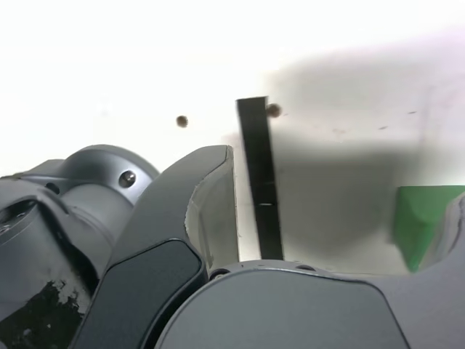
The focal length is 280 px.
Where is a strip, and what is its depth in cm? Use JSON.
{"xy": [261, 182], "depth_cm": 21.0}
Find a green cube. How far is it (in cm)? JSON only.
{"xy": [423, 217], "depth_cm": 15.8}
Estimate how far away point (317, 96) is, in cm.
17.3
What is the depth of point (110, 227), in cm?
19.4
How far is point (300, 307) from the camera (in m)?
0.053
